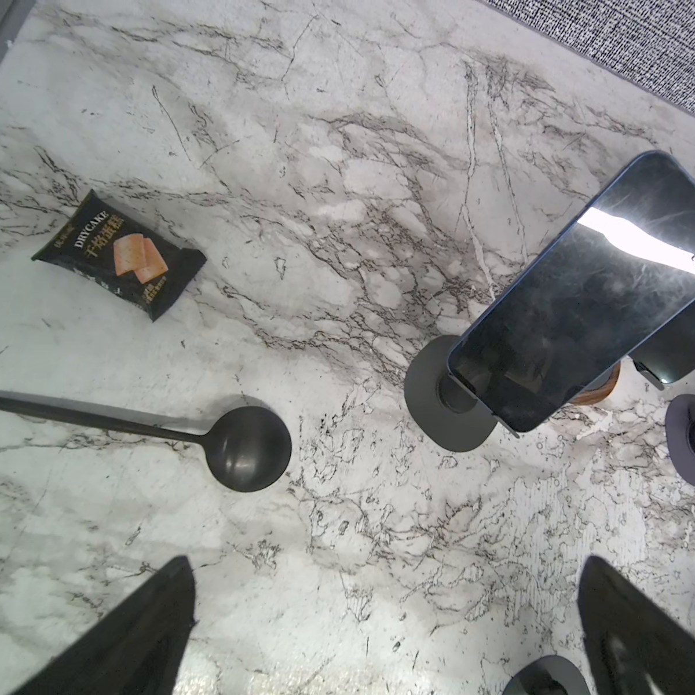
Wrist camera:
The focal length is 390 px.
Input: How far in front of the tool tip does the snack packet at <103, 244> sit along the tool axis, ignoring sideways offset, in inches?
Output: 6.7in
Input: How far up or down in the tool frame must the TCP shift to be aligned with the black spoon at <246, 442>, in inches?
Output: 2.4in down
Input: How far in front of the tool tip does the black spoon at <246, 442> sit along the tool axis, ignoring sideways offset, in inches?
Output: 4.8in
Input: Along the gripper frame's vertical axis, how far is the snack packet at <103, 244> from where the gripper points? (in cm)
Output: 3.9cm up
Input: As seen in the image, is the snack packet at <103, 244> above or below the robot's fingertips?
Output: above
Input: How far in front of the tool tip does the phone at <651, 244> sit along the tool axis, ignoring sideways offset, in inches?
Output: 5.0in
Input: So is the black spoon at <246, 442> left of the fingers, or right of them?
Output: left
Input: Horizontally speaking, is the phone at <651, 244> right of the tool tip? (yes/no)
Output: yes
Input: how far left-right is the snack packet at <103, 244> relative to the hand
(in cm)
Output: 16.4cm to the left
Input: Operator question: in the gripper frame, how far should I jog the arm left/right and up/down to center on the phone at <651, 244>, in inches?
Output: 5.2in to the right; 1.9in up
